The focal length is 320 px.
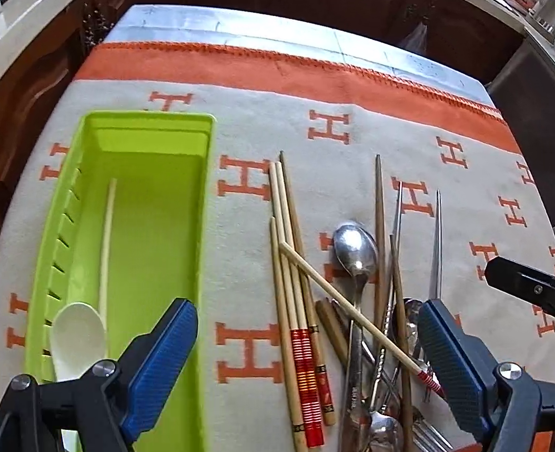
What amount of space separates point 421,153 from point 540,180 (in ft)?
2.11

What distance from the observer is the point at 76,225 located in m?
0.22

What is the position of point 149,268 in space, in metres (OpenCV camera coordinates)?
(-0.097, 0.032, 0.230)

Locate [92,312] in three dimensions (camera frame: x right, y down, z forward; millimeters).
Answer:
(-124, 57, 185)

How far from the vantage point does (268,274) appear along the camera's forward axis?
24.9cm

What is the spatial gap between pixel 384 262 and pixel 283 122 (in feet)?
0.57

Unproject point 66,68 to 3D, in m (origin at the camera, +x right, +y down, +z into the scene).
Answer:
(-0.331, -0.236, 0.375)

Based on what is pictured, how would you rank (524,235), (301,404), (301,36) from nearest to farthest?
(301,404) < (524,235) < (301,36)

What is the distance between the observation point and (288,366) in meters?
0.22

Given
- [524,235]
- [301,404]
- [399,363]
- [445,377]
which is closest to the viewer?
[445,377]

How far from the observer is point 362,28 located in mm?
792

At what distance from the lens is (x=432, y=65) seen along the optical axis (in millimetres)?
484

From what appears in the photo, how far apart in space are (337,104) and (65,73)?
410mm

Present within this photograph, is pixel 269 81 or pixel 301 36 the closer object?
pixel 269 81

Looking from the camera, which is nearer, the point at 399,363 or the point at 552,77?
the point at 399,363

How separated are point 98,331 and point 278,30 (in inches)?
17.44

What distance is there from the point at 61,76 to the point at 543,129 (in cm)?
111.3

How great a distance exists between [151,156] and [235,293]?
143mm

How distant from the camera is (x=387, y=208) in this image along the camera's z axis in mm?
302

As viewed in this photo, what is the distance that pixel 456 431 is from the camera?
20.9 centimetres

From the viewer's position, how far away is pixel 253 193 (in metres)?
0.28

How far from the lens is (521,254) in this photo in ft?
1.04
